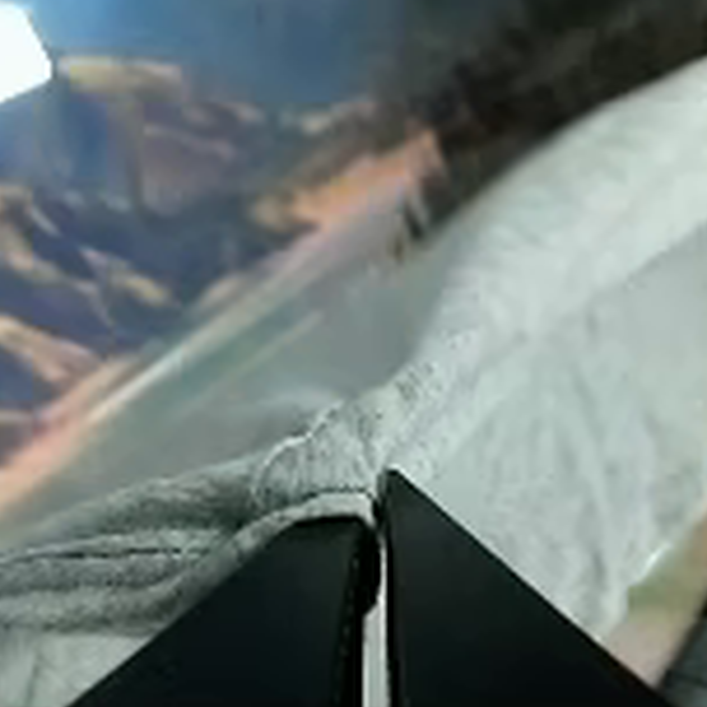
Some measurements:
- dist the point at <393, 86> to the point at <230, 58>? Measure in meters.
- 0.098 m
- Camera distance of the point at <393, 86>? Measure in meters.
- 0.560 m
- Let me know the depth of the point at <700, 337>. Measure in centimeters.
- 66.4 cm
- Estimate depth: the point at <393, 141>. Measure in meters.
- 0.555 m
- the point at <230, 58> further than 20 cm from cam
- yes
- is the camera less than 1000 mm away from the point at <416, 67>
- yes
